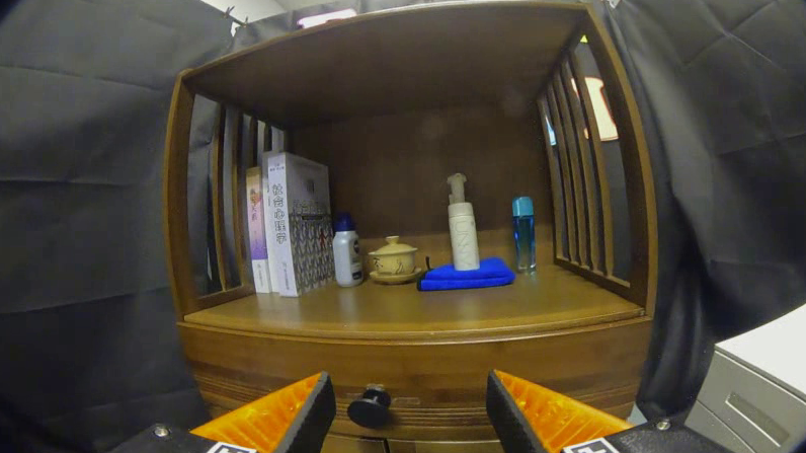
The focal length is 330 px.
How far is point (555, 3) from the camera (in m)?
0.26
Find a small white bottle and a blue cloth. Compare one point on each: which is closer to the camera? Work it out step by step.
Small white bottle: pixel (346, 259), depth ~ 53.3 cm
Blue cloth: pixel (446, 280), depth ~ 46.5 cm
Comparison: 46.5 < 53.3
Closer to the camera: blue cloth
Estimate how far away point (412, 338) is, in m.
0.29
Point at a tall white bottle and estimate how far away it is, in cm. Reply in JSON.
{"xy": [460, 209], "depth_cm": 54.8}
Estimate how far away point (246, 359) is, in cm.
31.8
